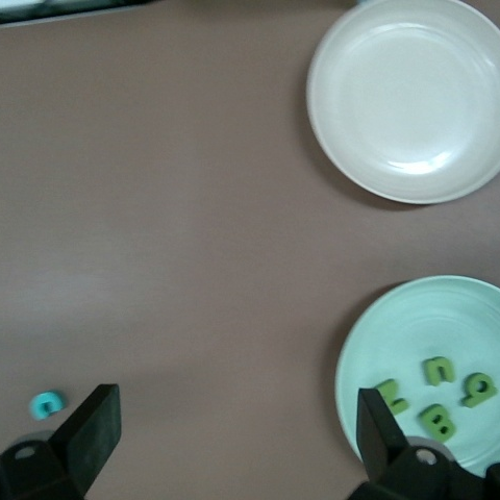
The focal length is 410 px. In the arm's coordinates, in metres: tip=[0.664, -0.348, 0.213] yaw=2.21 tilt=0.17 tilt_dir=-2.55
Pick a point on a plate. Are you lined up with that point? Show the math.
Plate: pixel (418, 94)
Going straight down, the gripper lands at: (253, 338)
Gap right in the image ≈ 0.166 m
Gap up in the image ≈ 0.232 m
Image right, in the arm's axes = (cos(yaw), sin(yaw)) = (cos(2.21), sin(2.21)) = (-0.597, 0.803)
Image up, in the arm's axes = (-sin(yaw), cos(yaw)) = (-0.803, -0.597)
Move = gap right * image right + gap up * image up = 0.166 * (-0.597, 0.803) + 0.232 * (-0.803, -0.597) = (-0.285, -0.005) m
Target = tip + move = (0.664, -0.348) + (-0.285, -0.005) = (0.379, -0.353) m
Distance to move = sqrt((-0.285)^2 + (-0.005)^2) = 0.285 m
Lined up (within 0.02 m)? 0.285 >= 0.02, so no
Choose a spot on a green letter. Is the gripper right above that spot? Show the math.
Green letter: pixel (435, 421)
Going straight down, the gripper lands at: (253, 338)
Gap right in the image ≈ 0.167 m
Gap up in the image ≈ -0.078 m
Image right, in the arm's axes = (cos(yaw), sin(yaw)) = (cos(2.21), sin(2.21)) = (-0.597, 0.803)
Image up, in the arm's axes = (-sin(yaw), cos(yaw)) = (-0.803, -0.597)
Move = gap right * image right + gap up * image up = 0.167 * (-0.597, 0.803) + (-0.078) * (-0.803, -0.597) = (-0.037, 0.181) m
Target = tip + move = (0.664, -0.348) + (-0.037, 0.181) = (0.627, -0.167) m
Distance to move = sqrt((-0.037)^2 + 0.181^2) = 0.185 m
Lined up (within 0.02 m)? 0.185 >= 0.02, so no
